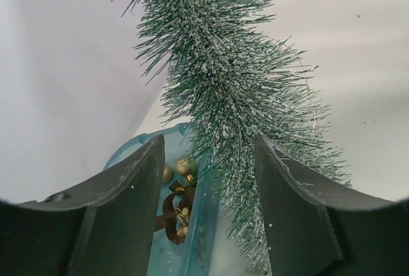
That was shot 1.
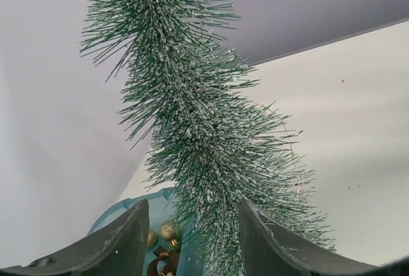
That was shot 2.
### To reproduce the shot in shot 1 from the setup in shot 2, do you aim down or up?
Down

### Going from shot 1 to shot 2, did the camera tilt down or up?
Up

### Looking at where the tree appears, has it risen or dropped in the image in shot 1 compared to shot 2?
Risen

